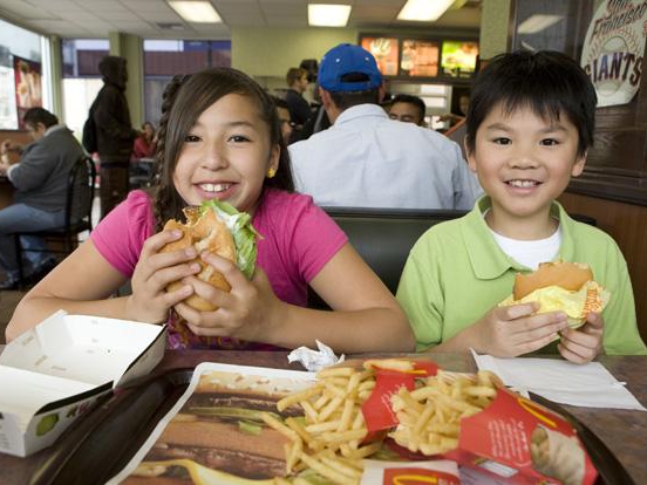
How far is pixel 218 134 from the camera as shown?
1.17 metres

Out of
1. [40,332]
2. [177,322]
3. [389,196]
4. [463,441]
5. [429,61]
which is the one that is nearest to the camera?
[463,441]

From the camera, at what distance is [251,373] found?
784 millimetres

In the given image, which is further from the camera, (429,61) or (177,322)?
(429,61)

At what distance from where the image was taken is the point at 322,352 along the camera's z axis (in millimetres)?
839

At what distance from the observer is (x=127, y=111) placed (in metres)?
5.93

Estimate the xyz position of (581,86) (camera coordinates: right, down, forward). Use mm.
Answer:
(620, -376, 1305)

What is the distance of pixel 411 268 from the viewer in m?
1.35

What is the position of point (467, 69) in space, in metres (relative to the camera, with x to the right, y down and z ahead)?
(2.47, -2.97, 9.32)

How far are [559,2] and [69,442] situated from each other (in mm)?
3244

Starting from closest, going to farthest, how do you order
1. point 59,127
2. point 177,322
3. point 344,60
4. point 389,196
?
point 177,322 < point 389,196 < point 344,60 < point 59,127

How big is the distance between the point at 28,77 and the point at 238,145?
39.4 feet

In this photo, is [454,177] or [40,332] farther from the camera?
[454,177]

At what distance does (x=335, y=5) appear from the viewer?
8.27 meters

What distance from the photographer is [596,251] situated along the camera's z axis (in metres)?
1.34

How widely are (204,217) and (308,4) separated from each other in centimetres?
833

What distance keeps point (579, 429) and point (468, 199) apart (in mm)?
1798

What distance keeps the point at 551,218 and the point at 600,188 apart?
85cm

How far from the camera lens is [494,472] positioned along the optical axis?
55cm

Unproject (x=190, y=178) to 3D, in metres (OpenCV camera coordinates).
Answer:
(-0.29, -0.14, 1.18)

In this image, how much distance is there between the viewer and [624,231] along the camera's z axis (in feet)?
6.39

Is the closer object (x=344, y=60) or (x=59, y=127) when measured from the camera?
(x=344, y=60)

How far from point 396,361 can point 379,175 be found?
1560mm
